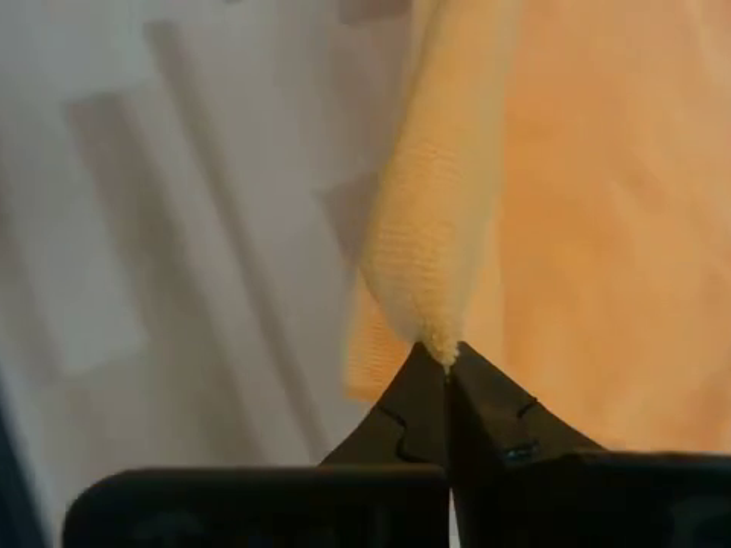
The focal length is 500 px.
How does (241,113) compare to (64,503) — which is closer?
(64,503)

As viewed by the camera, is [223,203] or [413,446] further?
[223,203]

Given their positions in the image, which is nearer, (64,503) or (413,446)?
(413,446)

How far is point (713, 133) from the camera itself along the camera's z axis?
0.802 ft

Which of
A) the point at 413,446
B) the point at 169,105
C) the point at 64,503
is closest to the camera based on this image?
the point at 413,446

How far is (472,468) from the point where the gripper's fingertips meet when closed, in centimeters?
3.5

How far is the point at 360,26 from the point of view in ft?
0.786

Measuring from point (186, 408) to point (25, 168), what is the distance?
4.64 inches

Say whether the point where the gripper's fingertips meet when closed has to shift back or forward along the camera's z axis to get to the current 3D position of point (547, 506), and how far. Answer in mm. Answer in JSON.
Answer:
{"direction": "back", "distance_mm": 59}

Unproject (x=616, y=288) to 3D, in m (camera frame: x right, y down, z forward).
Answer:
(0.112, 0.007, 0.216)

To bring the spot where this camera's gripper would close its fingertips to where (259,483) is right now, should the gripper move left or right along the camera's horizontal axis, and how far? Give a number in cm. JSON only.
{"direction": "left", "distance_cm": 2.2}

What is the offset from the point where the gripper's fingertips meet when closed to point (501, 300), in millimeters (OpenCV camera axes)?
(42, -8, 94)

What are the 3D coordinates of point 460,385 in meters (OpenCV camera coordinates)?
(0.016, 0.019, 0.082)

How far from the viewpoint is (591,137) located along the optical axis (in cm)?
23.0

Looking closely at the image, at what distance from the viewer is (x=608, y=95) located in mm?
237

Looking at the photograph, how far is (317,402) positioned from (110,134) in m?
0.142

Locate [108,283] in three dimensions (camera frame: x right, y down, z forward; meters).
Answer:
(-0.102, 0.004, 0.201)

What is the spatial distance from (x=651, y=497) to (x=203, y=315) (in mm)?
190

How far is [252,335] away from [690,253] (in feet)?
0.670

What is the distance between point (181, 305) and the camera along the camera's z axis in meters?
0.203

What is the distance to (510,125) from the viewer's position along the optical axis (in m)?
0.225

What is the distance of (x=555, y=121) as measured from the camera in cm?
22.9

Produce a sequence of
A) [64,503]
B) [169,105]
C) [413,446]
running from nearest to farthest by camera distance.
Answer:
1. [413,446]
2. [64,503]
3. [169,105]

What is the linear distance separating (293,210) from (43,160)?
4.05 inches

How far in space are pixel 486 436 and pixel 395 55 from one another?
215 millimetres

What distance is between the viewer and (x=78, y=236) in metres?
0.202

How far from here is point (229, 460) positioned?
19.4cm
